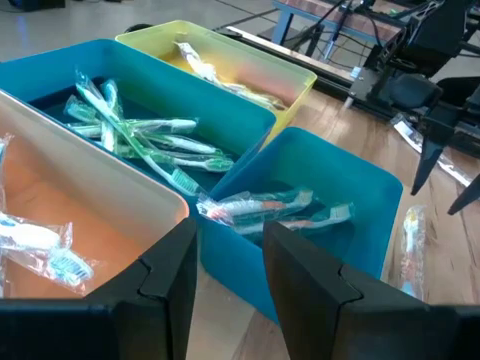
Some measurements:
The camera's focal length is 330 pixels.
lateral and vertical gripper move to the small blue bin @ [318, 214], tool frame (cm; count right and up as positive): [11.0, -8.8]
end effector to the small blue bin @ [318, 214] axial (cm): 20.3
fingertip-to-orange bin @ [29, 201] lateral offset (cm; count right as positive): -16.0
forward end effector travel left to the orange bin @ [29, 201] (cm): 16.2
